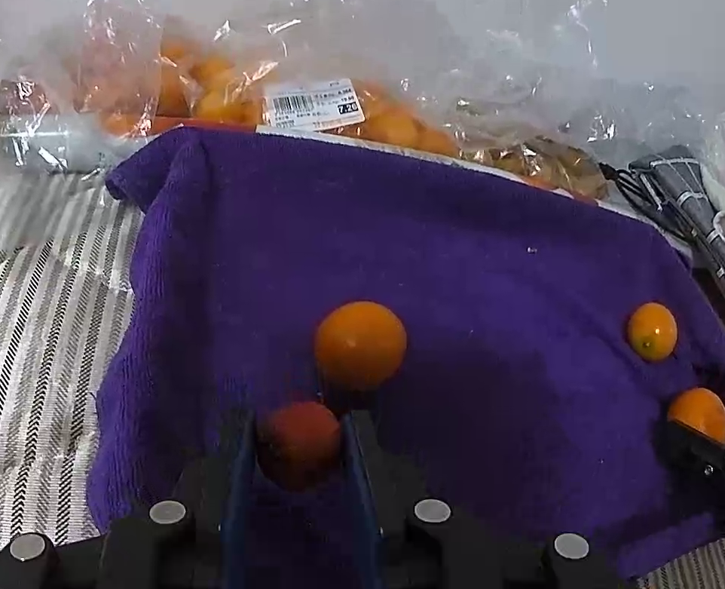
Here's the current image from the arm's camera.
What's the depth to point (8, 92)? 17.1 cm
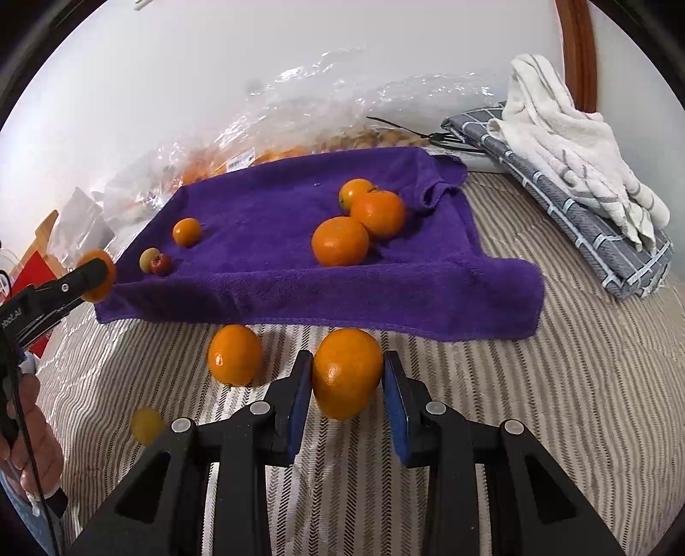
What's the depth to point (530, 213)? 21.3 cm
